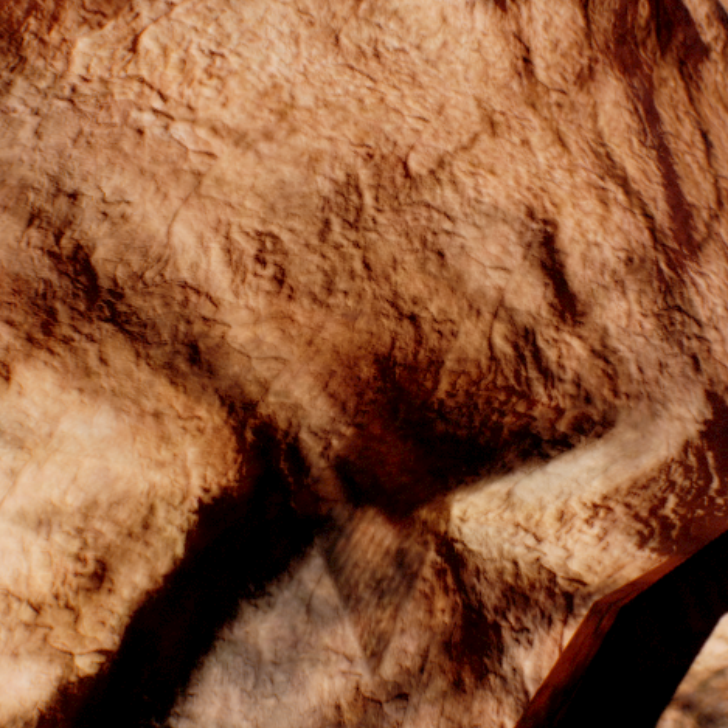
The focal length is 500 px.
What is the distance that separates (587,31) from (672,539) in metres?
2.75

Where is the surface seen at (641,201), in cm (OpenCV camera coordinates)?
(144, -84, 240)

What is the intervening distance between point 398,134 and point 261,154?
0.63m

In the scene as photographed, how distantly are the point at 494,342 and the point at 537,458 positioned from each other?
628mm

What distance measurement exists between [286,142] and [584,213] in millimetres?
1391

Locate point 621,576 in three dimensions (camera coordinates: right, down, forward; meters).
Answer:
(1.25, 1.01, 2.40)

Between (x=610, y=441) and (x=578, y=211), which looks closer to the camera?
(x=610, y=441)

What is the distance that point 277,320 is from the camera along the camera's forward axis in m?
1.76

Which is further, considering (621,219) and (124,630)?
(621,219)

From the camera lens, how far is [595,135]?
2518 mm

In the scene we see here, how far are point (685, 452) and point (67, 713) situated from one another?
2.63 m

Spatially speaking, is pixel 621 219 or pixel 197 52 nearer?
pixel 197 52

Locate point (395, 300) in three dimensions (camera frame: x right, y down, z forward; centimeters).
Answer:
(12, -25, 186)

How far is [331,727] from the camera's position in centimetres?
217

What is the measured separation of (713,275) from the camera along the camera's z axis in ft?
7.85

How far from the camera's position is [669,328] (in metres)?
2.19

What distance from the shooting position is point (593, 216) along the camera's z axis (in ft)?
7.32

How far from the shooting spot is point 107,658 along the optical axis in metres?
2.06

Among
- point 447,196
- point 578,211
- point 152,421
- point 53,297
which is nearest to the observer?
point 53,297

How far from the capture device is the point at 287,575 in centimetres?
214

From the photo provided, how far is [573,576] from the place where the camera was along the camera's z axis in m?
2.44

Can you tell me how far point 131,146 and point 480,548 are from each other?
7.57 ft

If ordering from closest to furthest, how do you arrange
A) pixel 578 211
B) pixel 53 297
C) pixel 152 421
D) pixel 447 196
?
pixel 53 297
pixel 152 421
pixel 447 196
pixel 578 211
